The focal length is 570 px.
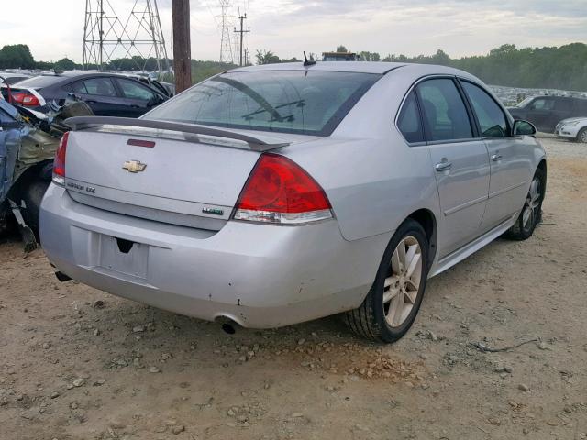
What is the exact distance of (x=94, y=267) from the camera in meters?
2.76

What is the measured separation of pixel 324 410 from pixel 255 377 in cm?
45

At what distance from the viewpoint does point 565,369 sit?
308cm

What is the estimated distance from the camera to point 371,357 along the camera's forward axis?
10.3 feet

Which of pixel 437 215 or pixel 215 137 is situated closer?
pixel 215 137

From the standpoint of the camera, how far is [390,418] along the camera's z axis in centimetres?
259

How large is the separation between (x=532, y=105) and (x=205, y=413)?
21.0 meters

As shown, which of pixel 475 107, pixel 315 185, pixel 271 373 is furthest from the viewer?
pixel 475 107

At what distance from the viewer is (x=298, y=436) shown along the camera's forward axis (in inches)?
95.8

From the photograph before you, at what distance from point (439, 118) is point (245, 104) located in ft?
4.15

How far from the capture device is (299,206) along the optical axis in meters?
2.44

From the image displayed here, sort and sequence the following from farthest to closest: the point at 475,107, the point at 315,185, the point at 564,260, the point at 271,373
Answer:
1. the point at 564,260
2. the point at 475,107
3. the point at 271,373
4. the point at 315,185

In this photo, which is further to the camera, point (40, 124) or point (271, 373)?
point (40, 124)

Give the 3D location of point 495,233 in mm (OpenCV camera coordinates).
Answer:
(1684, 111, 4742)

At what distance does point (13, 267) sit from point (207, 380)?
101 inches

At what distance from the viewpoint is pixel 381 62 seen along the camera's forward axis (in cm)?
379

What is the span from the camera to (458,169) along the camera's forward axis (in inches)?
143

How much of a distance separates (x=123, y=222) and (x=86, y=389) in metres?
0.84

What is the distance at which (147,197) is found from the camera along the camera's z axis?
2643mm

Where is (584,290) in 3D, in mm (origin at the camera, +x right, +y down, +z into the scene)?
(2193, 528, 4289)

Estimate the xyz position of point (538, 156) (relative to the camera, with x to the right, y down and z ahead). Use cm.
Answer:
(231, -60, 536)

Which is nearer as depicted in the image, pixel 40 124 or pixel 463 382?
pixel 463 382

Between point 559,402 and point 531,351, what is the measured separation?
1.77 ft
